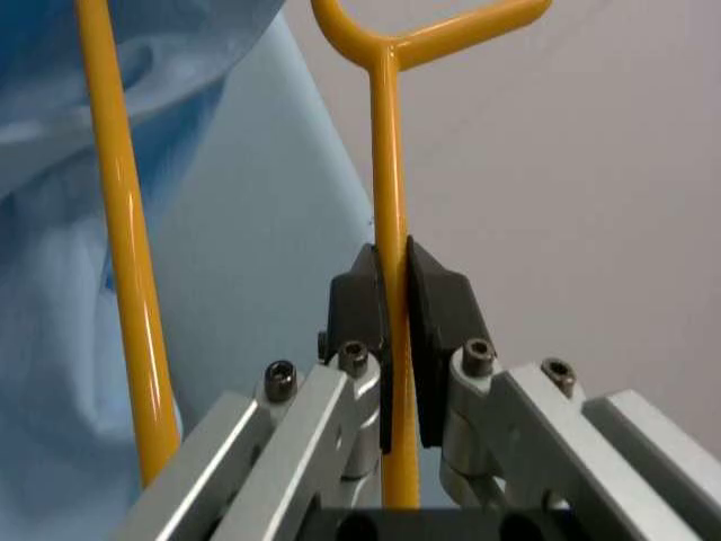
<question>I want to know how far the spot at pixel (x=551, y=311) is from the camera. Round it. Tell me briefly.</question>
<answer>61 centimetres from the camera.</answer>
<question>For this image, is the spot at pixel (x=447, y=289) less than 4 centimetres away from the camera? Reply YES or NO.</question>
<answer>NO</answer>
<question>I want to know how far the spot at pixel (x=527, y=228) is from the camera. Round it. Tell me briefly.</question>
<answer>Estimated at 63 centimetres.</answer>
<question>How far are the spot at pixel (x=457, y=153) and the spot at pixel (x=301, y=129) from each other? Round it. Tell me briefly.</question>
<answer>About 28 centimetres apart.</answer>
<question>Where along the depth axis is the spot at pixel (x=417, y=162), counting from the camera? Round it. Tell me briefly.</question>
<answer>68 centimetres.</answer>
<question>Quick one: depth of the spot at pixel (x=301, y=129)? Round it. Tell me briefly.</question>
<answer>63 centimetres from the camera.</answer>
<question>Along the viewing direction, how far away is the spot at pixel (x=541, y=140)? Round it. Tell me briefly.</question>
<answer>It's roughly 63 centimetres from the lens.</answer>
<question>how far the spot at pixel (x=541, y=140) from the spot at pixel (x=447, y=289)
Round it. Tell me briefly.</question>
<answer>It comes to 62 centimetres.</answer>
